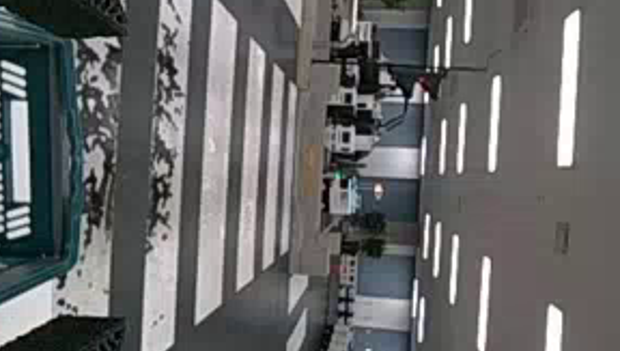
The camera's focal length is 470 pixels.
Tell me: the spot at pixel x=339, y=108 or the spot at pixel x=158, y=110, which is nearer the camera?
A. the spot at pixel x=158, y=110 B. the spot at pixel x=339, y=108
A
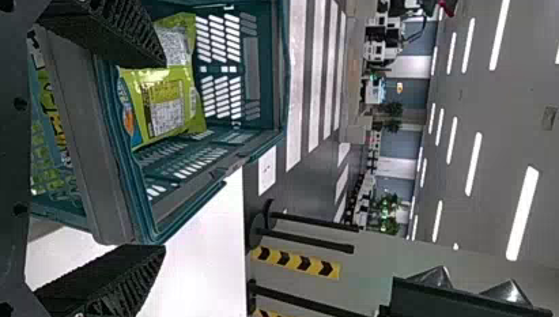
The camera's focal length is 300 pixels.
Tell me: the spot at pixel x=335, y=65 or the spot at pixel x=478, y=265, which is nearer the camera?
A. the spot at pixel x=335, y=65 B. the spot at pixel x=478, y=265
B
